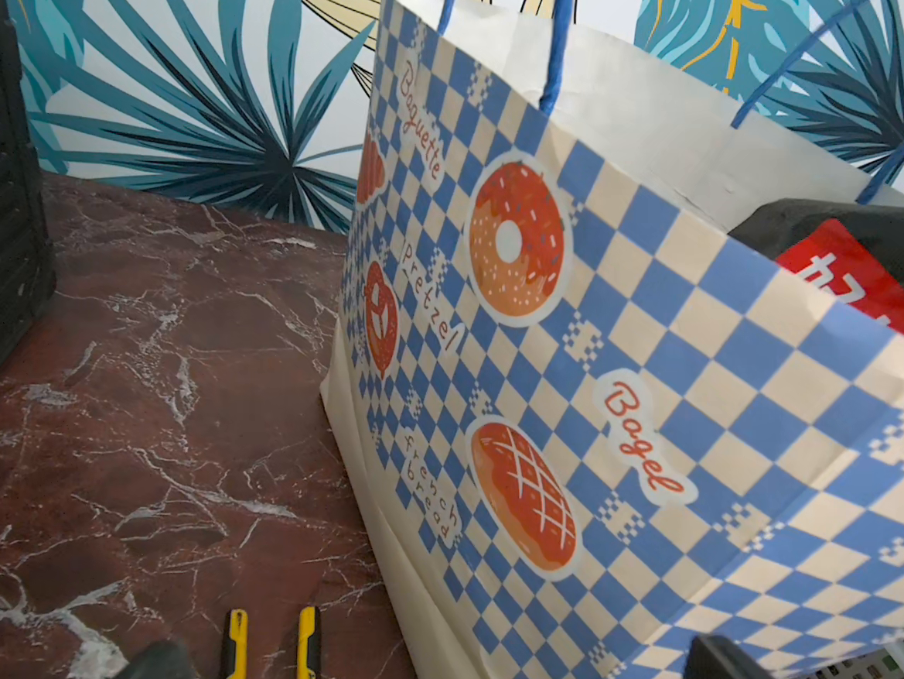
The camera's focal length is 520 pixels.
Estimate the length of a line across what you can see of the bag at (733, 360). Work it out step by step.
Real size ≈ 31.8 cm
Edge pixels: (613, 38), (844, 656)
Size in the image = √((844 - 613)² + (656 - 38)²) = 660 px
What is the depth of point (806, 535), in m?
0.121
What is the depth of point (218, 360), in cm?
42.3
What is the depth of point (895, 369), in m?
0.098
